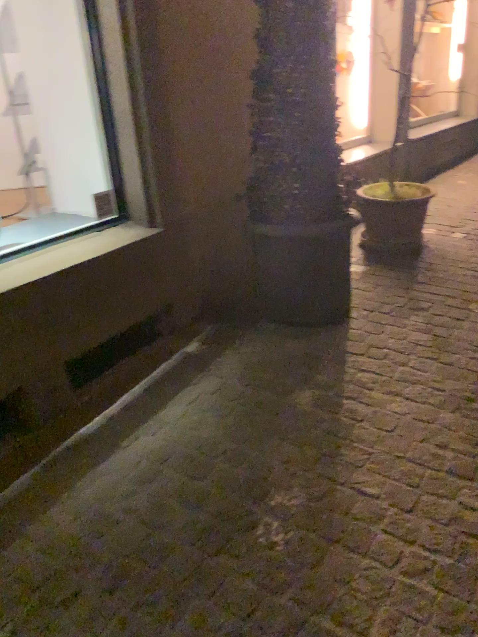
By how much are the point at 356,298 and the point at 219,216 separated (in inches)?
34.0

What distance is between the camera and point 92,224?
8.06ft

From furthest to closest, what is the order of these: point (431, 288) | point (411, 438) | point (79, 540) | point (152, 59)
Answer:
1. point (431, 288)
2. point (152, 59)
3. point (411, 438)
4. point (79, 540)

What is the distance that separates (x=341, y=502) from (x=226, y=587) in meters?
0.45

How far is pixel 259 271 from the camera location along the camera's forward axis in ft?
8.76

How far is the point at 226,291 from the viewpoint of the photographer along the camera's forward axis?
117 inches

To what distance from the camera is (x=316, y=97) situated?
230 centimetres

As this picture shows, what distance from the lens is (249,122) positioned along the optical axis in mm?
2771

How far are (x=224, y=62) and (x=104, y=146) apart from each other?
2.56 feet

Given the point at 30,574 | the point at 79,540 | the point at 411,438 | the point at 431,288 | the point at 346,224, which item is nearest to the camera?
the point at 30,574

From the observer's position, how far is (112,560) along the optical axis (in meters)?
1.52

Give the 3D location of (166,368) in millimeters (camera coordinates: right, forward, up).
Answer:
(-323, 2398, -258)

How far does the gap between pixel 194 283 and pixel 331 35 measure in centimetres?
133

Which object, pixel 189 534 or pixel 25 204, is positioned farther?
pixel 25 204

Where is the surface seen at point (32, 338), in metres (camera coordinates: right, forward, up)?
(-0.76, 1.96, -0.10)

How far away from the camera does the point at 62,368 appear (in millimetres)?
2125

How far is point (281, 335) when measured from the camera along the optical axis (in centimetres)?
258

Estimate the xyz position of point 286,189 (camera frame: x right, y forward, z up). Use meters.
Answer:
(0.23, 2.47, 0.57)

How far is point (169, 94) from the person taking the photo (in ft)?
7.76

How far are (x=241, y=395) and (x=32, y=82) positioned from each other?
1992 millimetres

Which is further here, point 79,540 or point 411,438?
point 411,438

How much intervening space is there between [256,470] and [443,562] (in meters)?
0.63

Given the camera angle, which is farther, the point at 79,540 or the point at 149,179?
the point at 149,179
